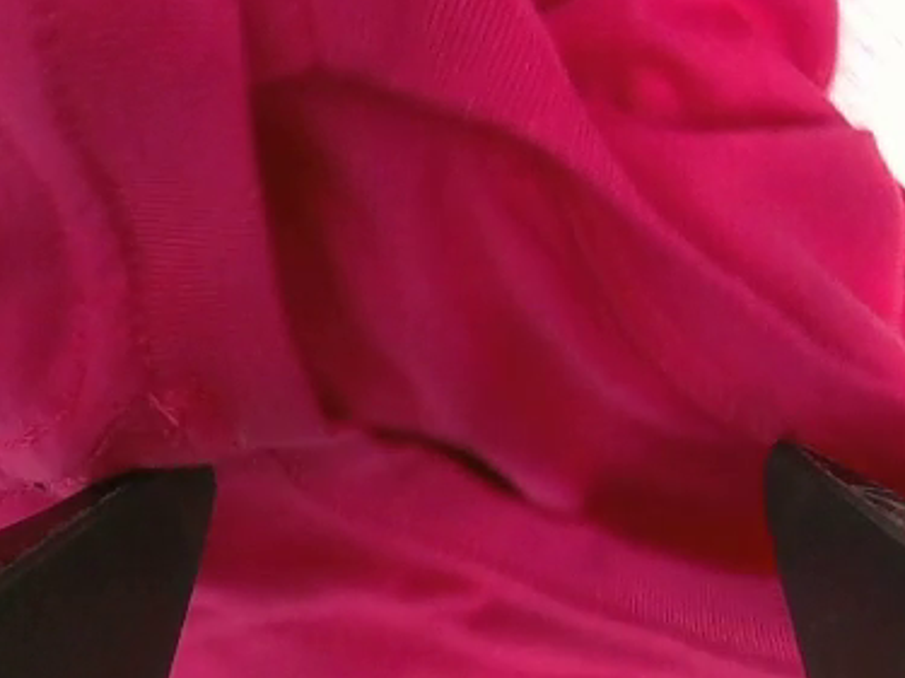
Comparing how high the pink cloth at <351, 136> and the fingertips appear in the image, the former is higher.
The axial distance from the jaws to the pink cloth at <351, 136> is 15 mm.
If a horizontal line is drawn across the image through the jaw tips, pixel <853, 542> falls below it.
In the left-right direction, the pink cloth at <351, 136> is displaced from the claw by 16 mm left.
